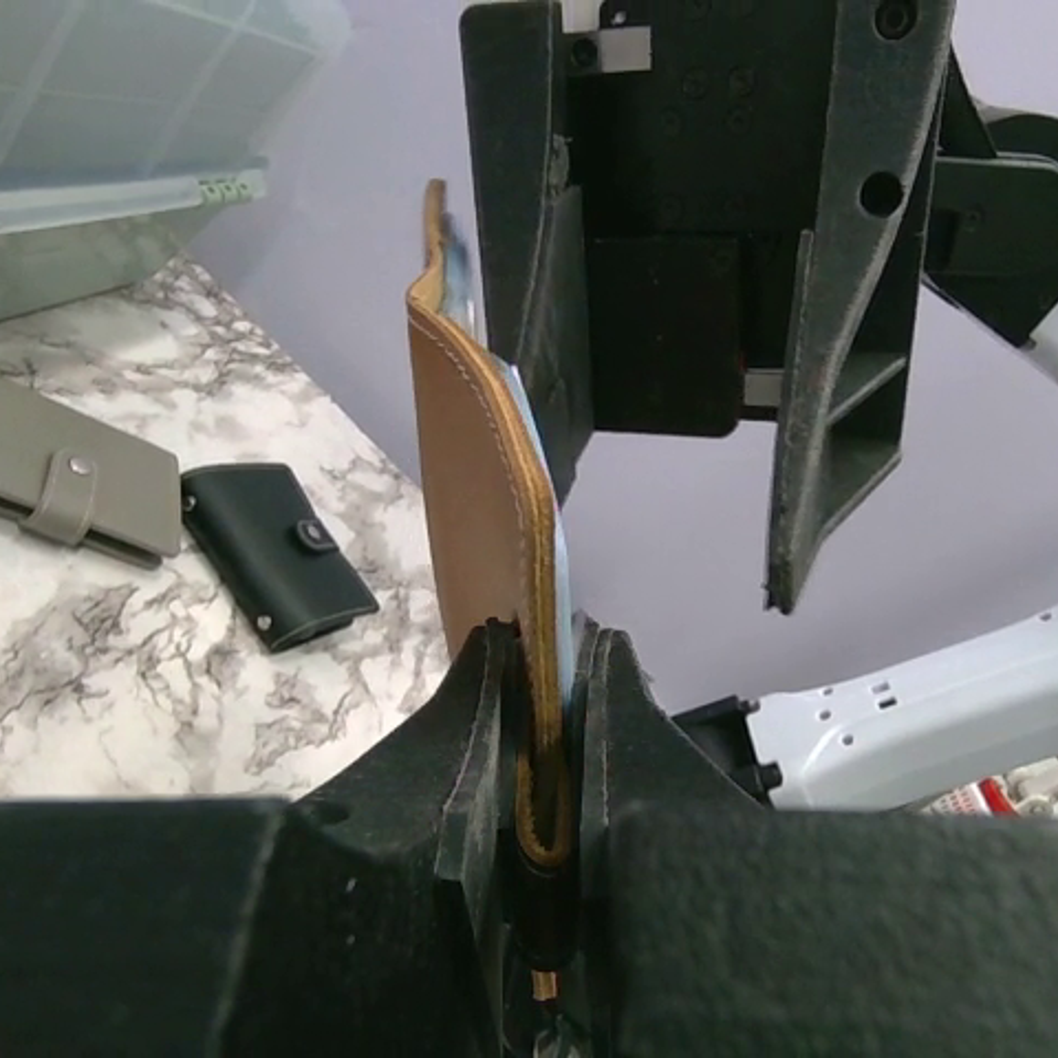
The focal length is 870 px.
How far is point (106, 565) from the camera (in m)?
0.385
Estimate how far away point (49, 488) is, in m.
0.359
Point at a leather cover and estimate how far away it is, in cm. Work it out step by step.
Position in the image: (252, 523)
Endpoints: (218, 466), (327, 634)
Apparent size = √((327 − 218)² + (634 − 466)²) = 200 px
Real size ≈ 10.7 cm
Depth = focal length × real size / apparent size = 870 × 10.7 / 200 = 46.5 cm
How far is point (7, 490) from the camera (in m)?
0.345
